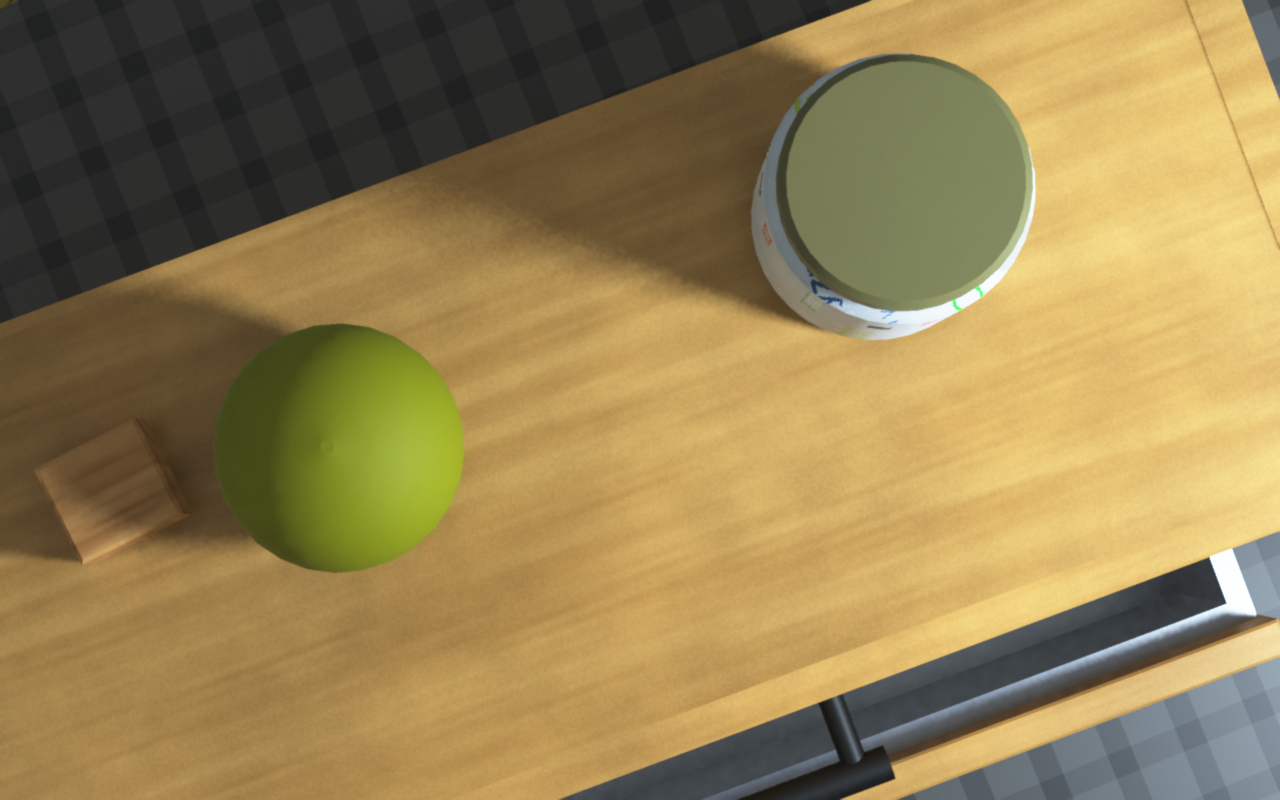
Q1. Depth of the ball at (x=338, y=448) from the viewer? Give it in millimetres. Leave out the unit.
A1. 806

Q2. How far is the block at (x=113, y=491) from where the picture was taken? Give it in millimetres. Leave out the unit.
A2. 852

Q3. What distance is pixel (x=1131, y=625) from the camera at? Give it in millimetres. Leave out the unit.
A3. 1110

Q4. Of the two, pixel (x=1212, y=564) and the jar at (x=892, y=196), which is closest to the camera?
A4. jar at (x=892, y=196)

